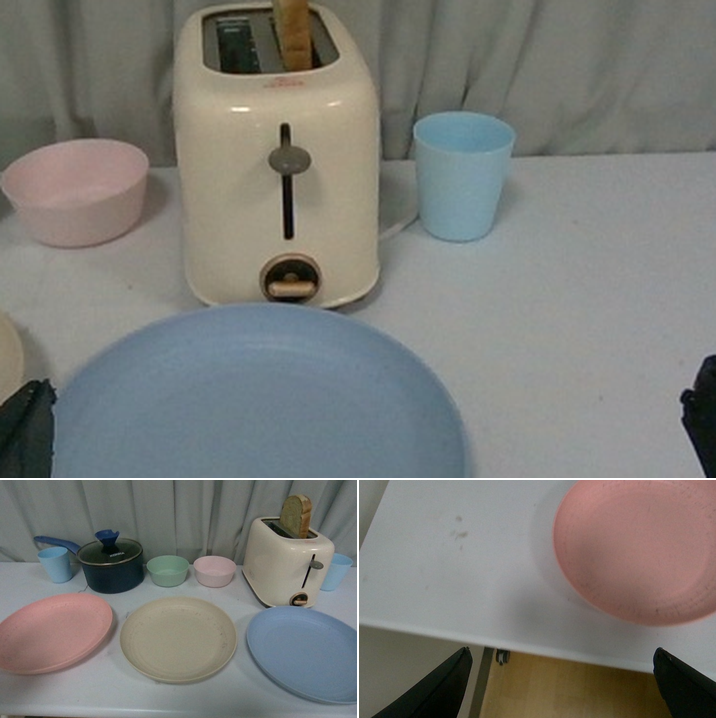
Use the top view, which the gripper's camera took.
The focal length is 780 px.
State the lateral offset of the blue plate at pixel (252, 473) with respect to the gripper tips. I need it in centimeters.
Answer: 2.1 cm left or so.
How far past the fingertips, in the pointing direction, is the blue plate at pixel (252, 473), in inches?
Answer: Roughly 8.5 in.
